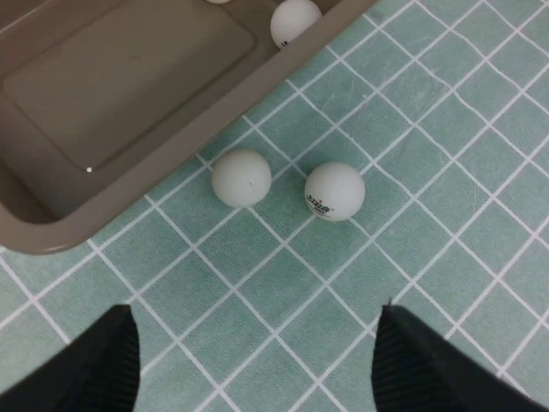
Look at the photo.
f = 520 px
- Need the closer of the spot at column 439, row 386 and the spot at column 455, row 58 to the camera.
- the spot at column 439, row 386
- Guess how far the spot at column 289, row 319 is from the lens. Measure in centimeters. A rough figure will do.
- 33 cm
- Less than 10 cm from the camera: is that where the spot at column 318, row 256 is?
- no
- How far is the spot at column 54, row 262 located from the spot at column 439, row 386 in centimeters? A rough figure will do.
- 29 cm
